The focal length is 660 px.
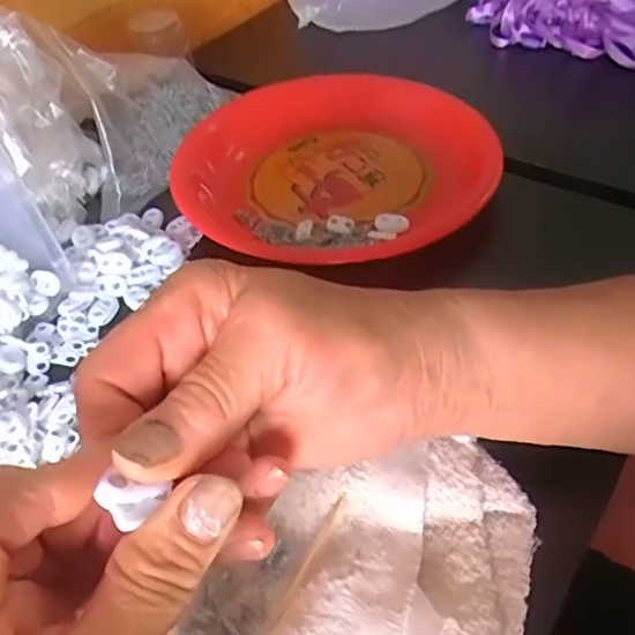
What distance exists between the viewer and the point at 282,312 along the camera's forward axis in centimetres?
20.0

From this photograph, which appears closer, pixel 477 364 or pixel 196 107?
pixel 477 364

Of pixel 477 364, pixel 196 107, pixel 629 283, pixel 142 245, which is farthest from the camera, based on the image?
pixel 196 107

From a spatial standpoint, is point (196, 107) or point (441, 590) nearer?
point (441, 590)

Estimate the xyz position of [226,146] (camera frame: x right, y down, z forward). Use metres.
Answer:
(-0.064, -0.121, 0.471)

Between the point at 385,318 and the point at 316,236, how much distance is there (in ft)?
0.74

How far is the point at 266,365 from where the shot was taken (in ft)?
0.66

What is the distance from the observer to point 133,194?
0.50m

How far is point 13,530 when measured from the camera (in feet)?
0.51

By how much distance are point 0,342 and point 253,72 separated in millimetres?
469

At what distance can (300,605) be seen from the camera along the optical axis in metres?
0.26

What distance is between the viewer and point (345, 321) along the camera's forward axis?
213mm

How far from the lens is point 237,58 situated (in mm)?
737

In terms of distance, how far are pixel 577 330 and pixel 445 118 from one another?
0.960 feet

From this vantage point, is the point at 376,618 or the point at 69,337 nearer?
the point at 376,618

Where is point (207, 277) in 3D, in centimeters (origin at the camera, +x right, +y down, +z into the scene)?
(-3.6, -1.3, 21.6)

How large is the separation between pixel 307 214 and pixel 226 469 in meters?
0.28

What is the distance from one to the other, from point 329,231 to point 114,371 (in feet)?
0.87

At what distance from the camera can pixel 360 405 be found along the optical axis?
0.22 metres

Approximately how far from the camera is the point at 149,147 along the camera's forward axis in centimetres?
51.3

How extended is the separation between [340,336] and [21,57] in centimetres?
31.1

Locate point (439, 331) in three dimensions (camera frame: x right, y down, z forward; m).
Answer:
(0.044, 0.005, 0.240)

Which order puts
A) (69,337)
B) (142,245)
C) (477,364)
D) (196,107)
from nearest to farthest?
(477,364) < (69,337) < (142,245) < (196,107)
